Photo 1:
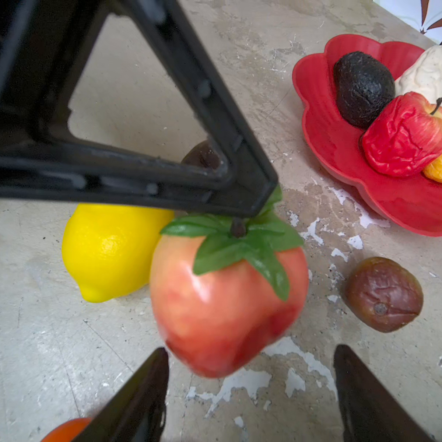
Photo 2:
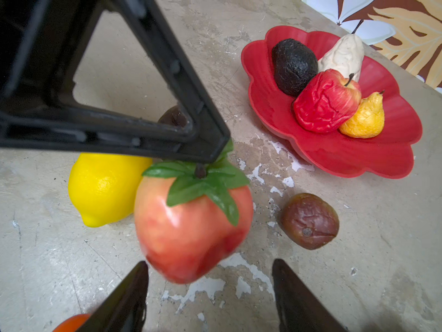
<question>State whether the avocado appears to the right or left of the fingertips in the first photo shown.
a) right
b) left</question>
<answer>a)</answer>
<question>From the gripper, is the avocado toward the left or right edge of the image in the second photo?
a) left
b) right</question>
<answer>b)</answer>
